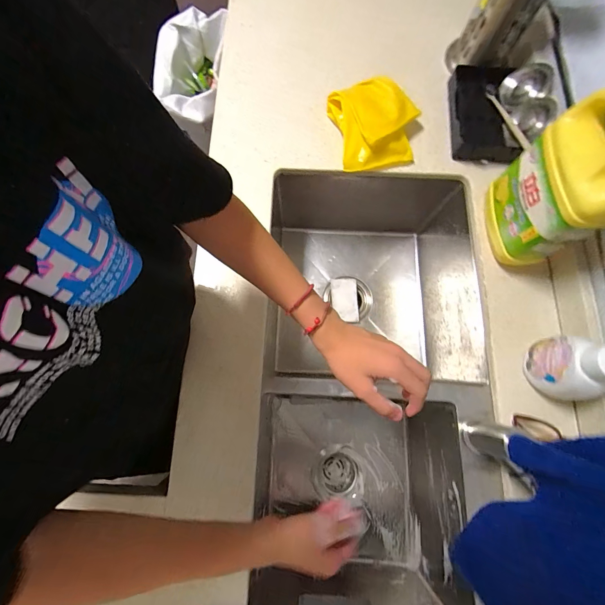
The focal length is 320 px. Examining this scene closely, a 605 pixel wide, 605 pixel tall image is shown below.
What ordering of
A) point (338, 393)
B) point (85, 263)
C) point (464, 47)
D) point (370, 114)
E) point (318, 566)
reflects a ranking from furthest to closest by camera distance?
point (464, 47)
point (370, 114)
point (338, 393)
point (318, 566)
point (85, 263)

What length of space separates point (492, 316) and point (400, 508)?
40.1 cm

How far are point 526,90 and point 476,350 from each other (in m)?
0.48

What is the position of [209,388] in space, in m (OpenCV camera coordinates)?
(-0.141, 0.129, 0.487)

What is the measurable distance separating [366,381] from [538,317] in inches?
14.00

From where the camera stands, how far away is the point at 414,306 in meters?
0.76

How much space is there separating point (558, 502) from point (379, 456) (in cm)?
38.9

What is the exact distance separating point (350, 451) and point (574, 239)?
0.52 m

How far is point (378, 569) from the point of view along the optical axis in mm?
603

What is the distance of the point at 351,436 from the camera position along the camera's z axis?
0.68 metres

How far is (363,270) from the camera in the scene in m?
0.78

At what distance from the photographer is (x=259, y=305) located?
521 millimetres

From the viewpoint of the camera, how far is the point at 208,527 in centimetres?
35.7

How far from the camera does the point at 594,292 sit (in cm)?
50.2

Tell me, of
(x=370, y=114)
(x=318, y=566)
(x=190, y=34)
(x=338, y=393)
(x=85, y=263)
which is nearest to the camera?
(x=85, y=263)

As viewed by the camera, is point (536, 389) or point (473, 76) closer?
point (536, 389)

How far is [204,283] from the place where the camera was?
52.5 cm

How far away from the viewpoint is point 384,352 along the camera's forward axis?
0.37m

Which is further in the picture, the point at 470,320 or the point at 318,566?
the point at 470,320

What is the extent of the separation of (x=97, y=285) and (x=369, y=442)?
0.60m

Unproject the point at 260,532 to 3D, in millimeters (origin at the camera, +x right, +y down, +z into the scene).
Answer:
(-47, 252, 365)

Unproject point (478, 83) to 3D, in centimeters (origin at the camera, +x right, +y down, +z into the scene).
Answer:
(35.9, -45.2, 67.5)

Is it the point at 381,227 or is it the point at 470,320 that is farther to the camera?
the point at 381,227
